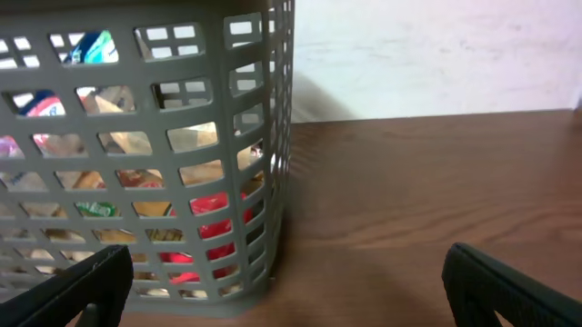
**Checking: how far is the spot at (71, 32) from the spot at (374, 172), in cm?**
40.1 cm

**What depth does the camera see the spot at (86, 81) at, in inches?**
5.0 in

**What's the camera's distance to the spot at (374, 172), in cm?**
44.7 cm

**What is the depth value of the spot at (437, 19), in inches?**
20.5 in

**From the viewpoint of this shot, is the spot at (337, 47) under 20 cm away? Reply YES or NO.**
NO

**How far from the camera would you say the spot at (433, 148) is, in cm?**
49.9 cm

